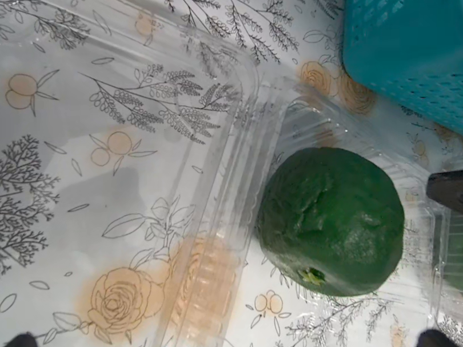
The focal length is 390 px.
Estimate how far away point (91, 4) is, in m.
0.190
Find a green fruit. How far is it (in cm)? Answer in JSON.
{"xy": [329, 211], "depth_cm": 17.0}
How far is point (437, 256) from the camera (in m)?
0.294
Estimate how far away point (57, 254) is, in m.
0.164
